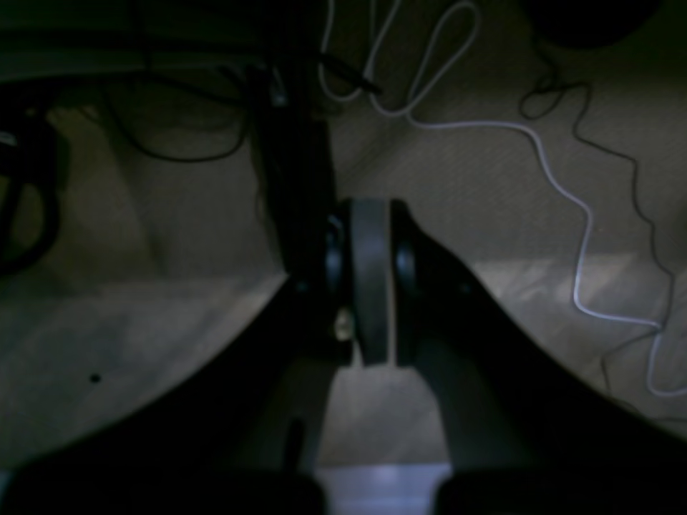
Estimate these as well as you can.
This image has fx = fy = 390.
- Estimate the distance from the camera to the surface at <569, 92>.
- 60.3cm
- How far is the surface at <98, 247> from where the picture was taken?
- 80.2cm
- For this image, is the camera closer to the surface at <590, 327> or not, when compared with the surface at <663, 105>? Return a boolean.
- false
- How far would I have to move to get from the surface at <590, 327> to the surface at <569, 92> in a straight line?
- 50.8cm
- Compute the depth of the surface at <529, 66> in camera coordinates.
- 59.1cm
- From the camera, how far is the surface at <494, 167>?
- 67.1cm
